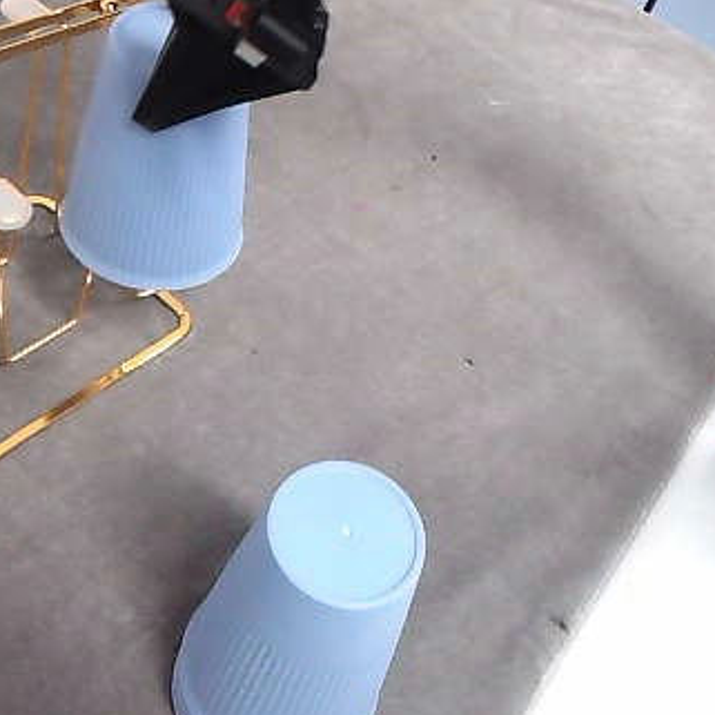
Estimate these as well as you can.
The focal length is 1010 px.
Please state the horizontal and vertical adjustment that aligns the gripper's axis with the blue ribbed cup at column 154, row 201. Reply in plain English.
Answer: The gripper should go 9.2 cm to the left and 6.1 cm down.
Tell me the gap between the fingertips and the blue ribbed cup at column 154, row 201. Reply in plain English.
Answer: I'd put it at 32.6 cm.
